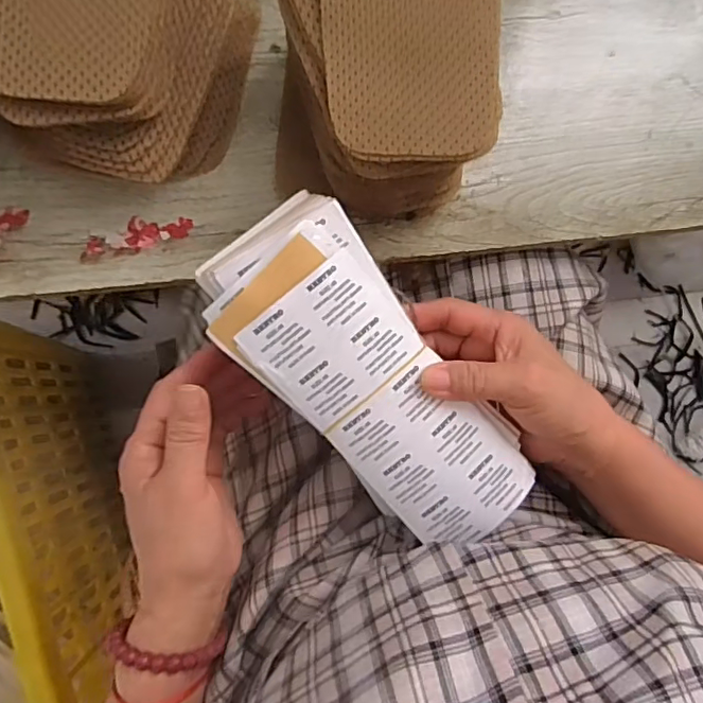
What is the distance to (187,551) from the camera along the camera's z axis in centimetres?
31.6

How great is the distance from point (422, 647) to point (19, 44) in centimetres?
34.7

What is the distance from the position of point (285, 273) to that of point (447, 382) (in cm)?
10.2

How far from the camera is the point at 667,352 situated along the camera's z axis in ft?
3.006

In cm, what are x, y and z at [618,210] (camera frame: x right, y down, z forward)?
(19.0, -10.0, 39.0)

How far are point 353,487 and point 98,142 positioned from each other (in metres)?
0.244

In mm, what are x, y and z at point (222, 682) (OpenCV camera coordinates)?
(-68, 182, 346)

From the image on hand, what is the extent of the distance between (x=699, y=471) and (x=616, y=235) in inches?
27.45

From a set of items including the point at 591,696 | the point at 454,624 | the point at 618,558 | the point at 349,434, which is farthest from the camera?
the point at 349,434

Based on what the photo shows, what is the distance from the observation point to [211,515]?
0.322 metres

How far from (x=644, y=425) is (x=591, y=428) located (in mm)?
123

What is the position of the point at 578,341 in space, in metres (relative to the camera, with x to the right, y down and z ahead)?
(0.165, -0.007, 0.405)

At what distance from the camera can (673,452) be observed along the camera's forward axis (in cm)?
90.0

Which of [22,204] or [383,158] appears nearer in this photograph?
[383,158]

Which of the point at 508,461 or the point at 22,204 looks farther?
the point at 22,204

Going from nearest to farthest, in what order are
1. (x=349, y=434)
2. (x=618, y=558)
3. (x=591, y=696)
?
(x=591, y=696) < (x=618, y=558) < (x=349, y=434)

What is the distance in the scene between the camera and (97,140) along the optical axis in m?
0.346

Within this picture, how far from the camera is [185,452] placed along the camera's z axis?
320 mm

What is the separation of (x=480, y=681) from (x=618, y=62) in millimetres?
405

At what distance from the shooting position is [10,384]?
660mm

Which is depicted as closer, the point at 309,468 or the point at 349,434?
the point at 349,434

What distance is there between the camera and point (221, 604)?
0.347 metres

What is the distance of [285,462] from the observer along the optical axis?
385 millimetres
